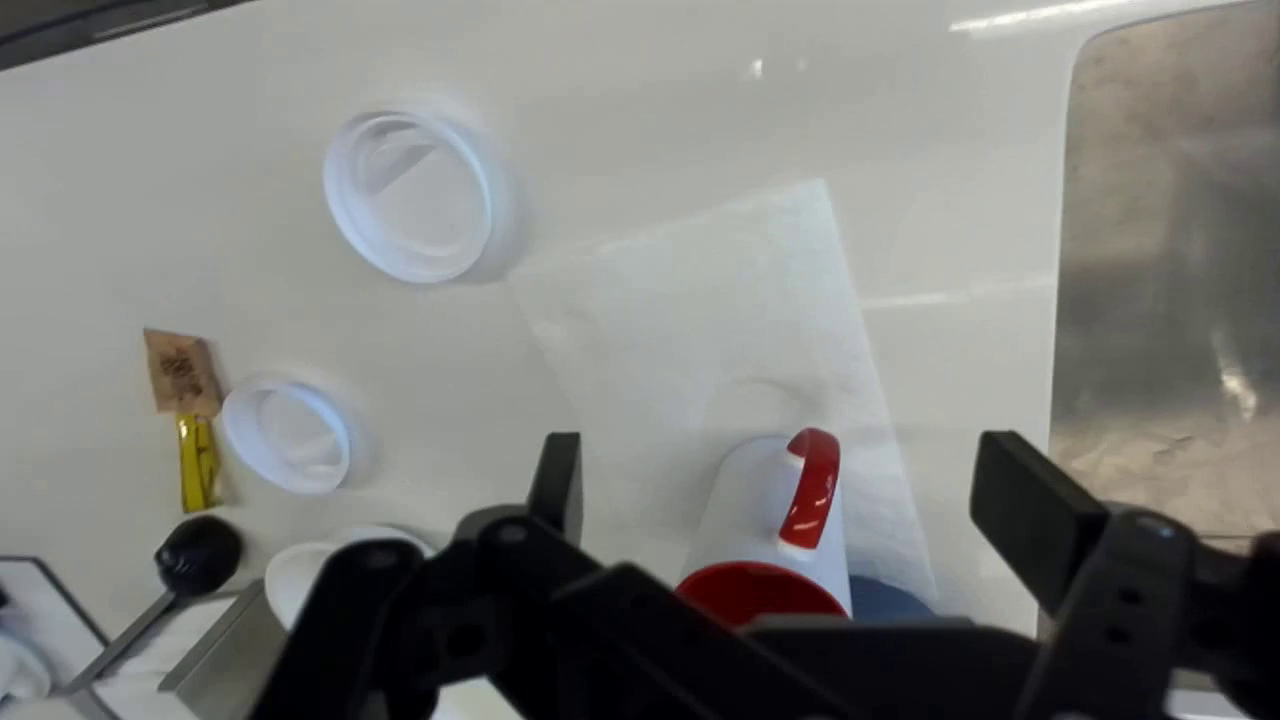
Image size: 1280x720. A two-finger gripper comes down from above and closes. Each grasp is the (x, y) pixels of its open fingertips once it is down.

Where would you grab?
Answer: [[315, 450], [356, 487]]

